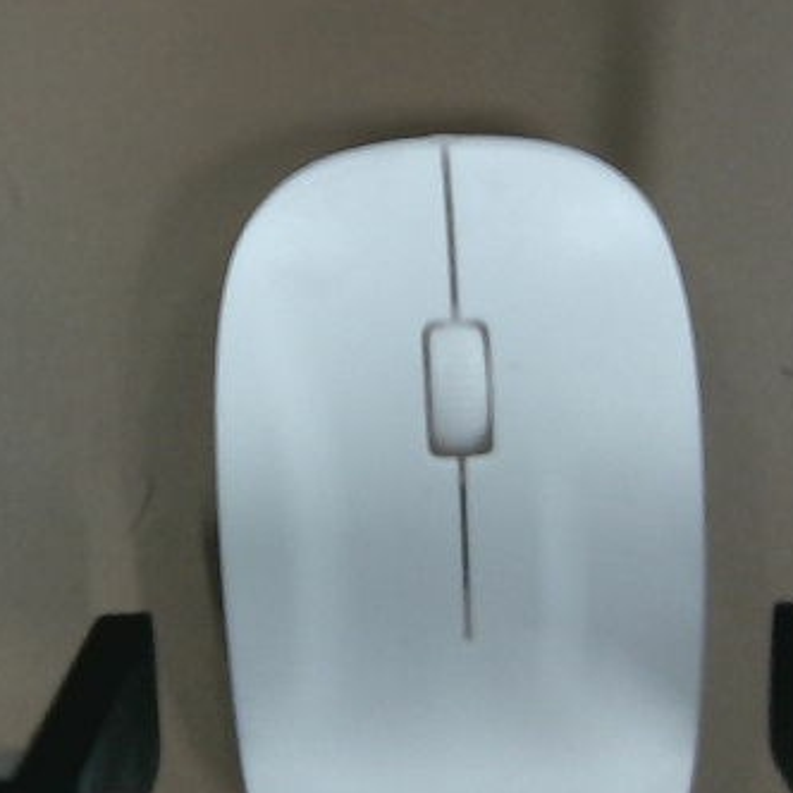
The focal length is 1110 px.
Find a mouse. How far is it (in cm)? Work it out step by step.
Position in the image: (462, 457)
Opposite edges: (218, 475), (701, 475)
Size in the image = 701 - 218 = 483 px
Real size ≈ 5.8 cm
Distance from the camera = focal length * real size / size in the image = 1110 * 5.8 / 483 = 13.3 cm
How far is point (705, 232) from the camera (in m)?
0.14
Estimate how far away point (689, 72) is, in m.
0.14
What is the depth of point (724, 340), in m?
0.15
